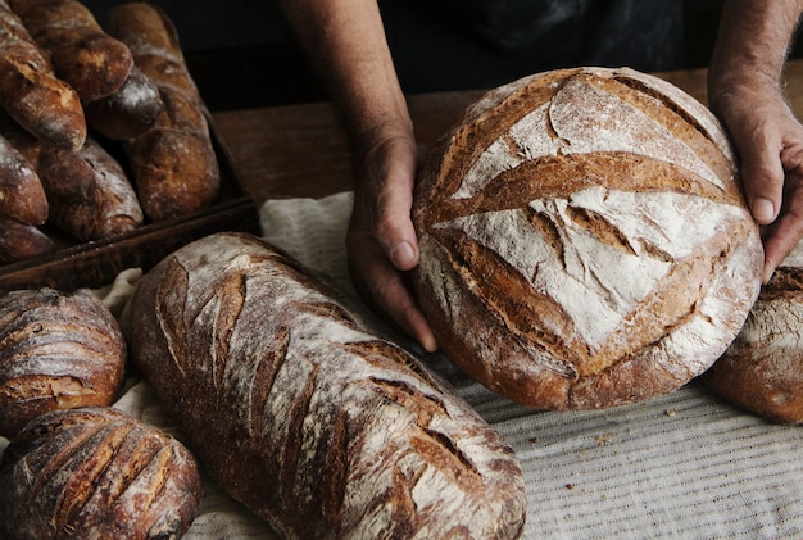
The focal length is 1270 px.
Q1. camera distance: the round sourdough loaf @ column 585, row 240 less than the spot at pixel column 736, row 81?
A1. Yes.

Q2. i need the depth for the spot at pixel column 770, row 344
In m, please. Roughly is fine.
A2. 1.06 m.

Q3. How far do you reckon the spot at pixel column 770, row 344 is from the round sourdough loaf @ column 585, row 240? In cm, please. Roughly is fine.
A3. 20 cm.

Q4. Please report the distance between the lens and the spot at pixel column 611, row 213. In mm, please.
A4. 1006 mm.

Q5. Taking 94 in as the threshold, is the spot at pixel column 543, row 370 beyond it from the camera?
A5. No.

